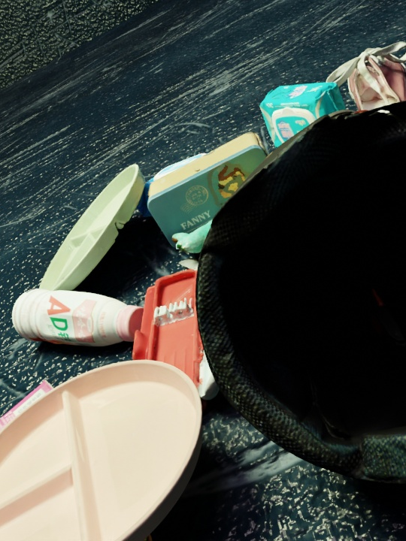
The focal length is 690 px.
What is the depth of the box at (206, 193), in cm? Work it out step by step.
Opposite edges: (150, 214), (266, 154)
True span ≈ 17.5 cm
Span in the image = √((266 - 150)² + (214 - 154)²) = 131 px
Distance = focal length × true span / span in the image = 690 × 17.5 / 131 = 92.2 cm
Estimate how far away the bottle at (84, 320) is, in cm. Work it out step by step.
Opposite edges: (11, 313), (140, 323)
True span ≈ 15.6 cm
Span in the image = √((140 - 11)² + (323 - 313)²) = 129 px
Distance = focal length × true span / span in the image = 690 × 15.6 / 129 = 83.4 cm
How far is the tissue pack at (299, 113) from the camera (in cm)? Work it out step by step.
Opposite edges: (265, 124), (336, 84)
True span ≈ 11.2 cm
Span in the image = √((336 - 265)² + (124 - 84)²) = 81 px
Distance = focal length × true span / span in the image = 690 × 11.2 / 81 = 95.4 cm
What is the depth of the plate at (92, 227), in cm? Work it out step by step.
Opposite edges: (139, 167), (47, 289)
True span ≈ 21.5 cm
Span in the image = √((139 - 47)² + (289 - 167)²) = 153 px
Distance = focal length × true span / span in the image = 690 × 21.5 / 153 = 97.0 cm
